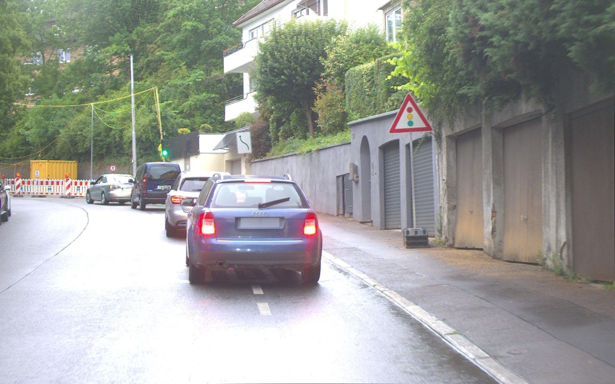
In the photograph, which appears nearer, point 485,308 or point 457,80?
point 485,308

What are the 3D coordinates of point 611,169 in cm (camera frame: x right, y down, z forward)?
(354, -22, 1269)

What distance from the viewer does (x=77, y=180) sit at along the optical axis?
64.2m

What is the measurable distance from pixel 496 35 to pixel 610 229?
260cm

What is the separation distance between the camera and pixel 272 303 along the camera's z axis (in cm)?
1281

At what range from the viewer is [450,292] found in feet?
42.9

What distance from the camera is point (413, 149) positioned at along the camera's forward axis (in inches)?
931

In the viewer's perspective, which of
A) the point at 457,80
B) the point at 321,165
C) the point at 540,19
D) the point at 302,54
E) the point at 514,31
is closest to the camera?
the point at 540,19

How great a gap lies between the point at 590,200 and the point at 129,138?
57.2 metres

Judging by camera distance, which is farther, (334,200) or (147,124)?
(147,124)

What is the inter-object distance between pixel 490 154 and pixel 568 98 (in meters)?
4.52

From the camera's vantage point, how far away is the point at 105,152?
71.9 metres

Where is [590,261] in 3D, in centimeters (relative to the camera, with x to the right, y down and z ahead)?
(349, 90, 1346)

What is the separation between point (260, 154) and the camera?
46.5m

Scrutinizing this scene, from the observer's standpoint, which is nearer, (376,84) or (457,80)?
(457,80)

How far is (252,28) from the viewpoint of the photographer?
64.4 metres

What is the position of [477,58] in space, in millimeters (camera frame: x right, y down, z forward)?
(2240, -1684, 14294)

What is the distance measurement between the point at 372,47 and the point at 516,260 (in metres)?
20.9

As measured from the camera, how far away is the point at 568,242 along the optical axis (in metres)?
14.1

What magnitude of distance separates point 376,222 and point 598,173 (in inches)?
577

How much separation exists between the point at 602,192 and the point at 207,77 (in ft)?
186

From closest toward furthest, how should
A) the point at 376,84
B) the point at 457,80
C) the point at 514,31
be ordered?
1. the point at 514,31
2. the point at 457,80
3. the point at 376,84

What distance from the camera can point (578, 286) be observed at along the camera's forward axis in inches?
516
